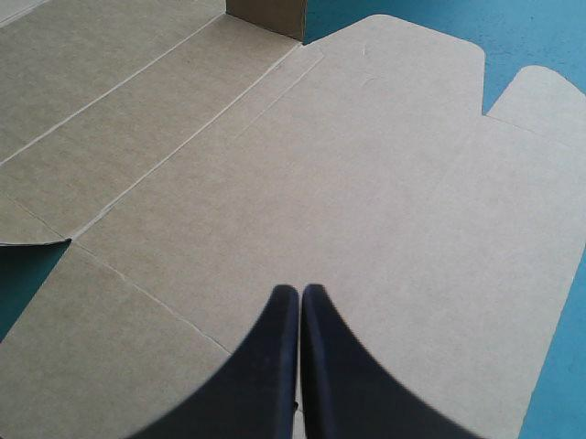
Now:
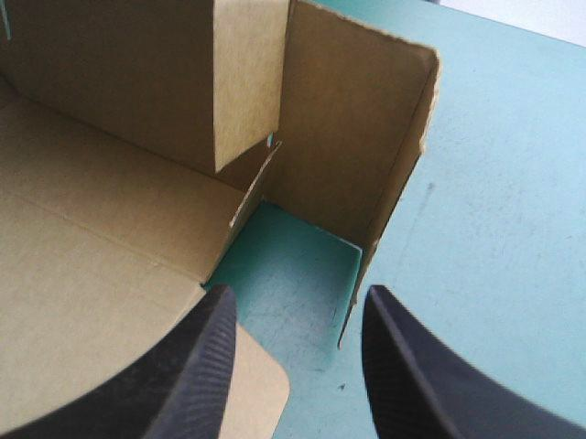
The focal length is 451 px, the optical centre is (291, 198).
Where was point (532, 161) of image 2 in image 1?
out of view
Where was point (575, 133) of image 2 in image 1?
out of view
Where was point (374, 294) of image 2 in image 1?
on the gripper
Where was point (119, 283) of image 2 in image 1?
[196, 190]
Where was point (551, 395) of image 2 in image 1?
out of view
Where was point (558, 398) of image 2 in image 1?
out of view
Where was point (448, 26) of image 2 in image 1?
out of view
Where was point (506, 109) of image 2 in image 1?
out of view
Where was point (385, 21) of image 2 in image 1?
out of view
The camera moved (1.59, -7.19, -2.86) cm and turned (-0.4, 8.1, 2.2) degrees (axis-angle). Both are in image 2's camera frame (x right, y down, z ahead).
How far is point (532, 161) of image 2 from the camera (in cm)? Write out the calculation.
In image 1: out of view, so can't triangulate
Depth ≈ 48.0 cm
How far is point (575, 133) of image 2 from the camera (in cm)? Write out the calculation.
In image 1: out of view, so can't triangulate
Depth ≈ 51.6 cm
